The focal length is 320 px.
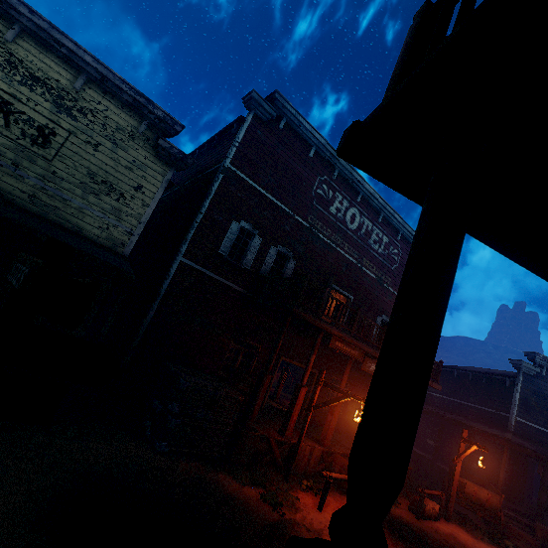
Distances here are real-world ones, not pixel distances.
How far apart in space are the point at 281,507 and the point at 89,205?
957cm

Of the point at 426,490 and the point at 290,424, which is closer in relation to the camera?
the point at 290,424

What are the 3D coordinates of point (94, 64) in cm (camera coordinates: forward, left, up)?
(893, 512, 602)

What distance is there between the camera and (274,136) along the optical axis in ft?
43.0

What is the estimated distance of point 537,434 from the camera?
1778 centimetres

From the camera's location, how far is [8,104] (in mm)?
8153

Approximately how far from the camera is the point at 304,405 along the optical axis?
1453 centimetres

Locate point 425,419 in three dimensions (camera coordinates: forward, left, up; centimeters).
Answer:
(2442, -1153, -1099)

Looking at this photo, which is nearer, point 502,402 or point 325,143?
point 325,143

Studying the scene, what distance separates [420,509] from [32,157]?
16.5 m

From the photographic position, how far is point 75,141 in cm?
903

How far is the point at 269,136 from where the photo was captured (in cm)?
1297

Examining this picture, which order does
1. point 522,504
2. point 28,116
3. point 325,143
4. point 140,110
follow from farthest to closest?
point 522,504 > point 325,143 > point 140,110 > point 28,116

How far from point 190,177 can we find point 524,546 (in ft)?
67.6

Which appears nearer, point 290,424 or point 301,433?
point 301,433

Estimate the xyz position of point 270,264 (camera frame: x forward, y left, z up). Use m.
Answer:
(13.16, 0.13, 0.42)

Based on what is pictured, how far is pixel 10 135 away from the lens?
8208 millimetres

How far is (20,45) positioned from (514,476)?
85.8 feet

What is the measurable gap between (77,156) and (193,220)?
390 cm

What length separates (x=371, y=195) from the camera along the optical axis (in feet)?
54.4

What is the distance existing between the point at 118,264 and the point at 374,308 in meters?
13.4

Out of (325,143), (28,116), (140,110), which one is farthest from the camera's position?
(325,143)

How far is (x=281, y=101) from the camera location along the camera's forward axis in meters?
12.9
